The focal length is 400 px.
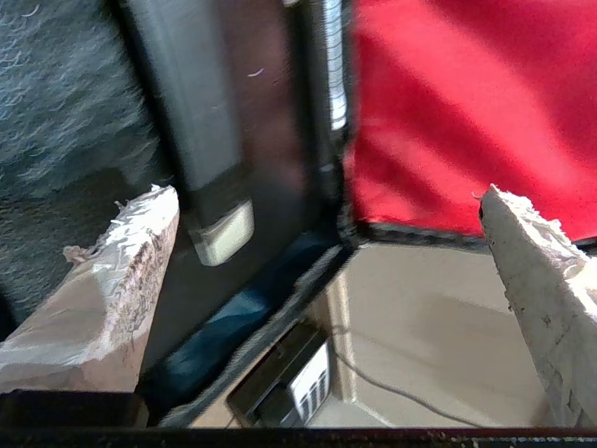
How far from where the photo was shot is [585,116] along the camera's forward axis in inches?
7.79

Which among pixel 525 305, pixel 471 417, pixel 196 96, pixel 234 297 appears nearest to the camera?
pixel 525 305

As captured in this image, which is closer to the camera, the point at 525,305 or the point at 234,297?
the point at 525,305

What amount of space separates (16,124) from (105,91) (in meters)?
0.028

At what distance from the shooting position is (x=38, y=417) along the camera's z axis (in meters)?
0.059

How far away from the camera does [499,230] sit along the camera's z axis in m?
0.108

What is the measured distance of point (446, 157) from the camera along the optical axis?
0.757ft

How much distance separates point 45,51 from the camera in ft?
0.385

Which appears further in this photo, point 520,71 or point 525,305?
point 520,71

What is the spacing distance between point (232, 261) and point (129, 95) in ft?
0.326

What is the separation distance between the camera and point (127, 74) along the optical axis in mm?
136

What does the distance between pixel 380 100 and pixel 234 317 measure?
146 mm

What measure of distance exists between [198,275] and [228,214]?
3.3 cm

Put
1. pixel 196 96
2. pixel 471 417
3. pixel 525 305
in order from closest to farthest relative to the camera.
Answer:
1. pixel 525 305
2. pixel 196 96
3. pixel 471 417

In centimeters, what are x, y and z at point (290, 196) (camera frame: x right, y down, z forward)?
(-0.4, -1.5, 22.8)

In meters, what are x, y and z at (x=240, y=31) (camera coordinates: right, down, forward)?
(-0.023, -0.078, 0.164)

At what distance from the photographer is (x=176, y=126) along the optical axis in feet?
0.510

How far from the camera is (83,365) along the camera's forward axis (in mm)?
64

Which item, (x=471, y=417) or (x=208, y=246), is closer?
(x=208, y=246)

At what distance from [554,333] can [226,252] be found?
0.495ft

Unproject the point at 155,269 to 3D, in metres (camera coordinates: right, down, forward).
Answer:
(-0.035, 0.011, 0.098)

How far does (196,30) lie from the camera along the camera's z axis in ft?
0.484

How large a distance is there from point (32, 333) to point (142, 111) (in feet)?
0.316
